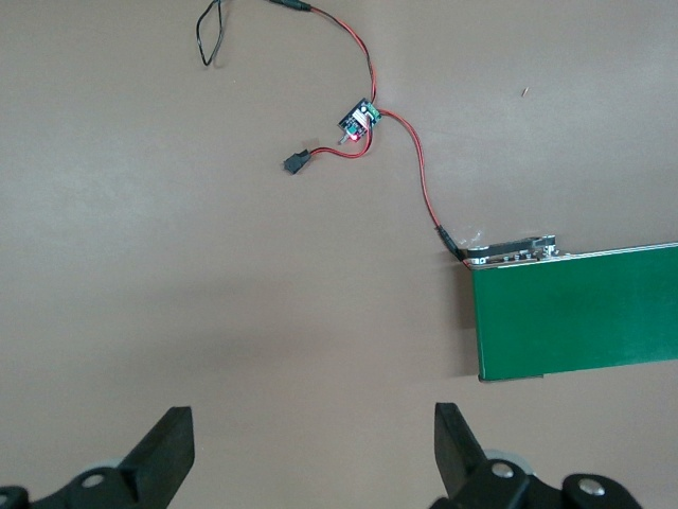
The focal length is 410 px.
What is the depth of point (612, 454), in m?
0.618
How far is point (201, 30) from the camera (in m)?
0.548
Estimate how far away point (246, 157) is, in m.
0.570
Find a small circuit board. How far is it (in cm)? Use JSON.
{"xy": [363, 117], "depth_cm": 54.9}
